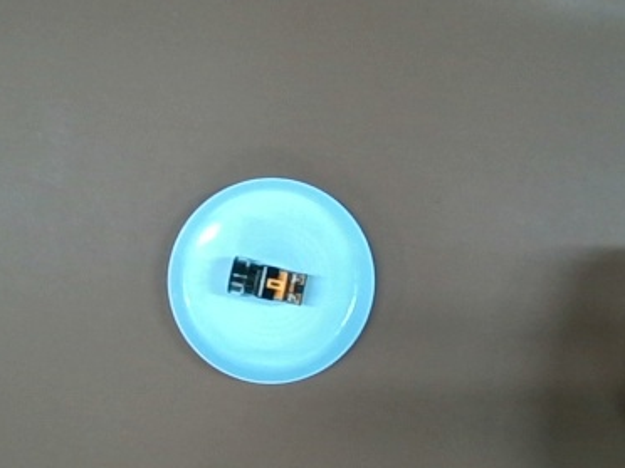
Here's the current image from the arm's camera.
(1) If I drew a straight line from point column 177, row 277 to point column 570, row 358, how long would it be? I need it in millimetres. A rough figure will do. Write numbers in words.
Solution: three hundred eighty-one millimetres
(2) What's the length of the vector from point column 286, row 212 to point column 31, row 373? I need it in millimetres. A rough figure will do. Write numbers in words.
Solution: two hundred seventy-nine millimetres
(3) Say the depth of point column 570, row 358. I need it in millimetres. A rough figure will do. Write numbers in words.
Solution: six hundred twenty-six millimetres
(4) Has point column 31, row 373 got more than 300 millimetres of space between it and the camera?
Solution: yes
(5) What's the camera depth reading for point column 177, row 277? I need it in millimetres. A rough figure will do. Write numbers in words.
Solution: five hundred eighty-six millimetres
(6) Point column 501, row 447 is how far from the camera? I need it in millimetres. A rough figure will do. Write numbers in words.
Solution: six hundred seventeen millimetres
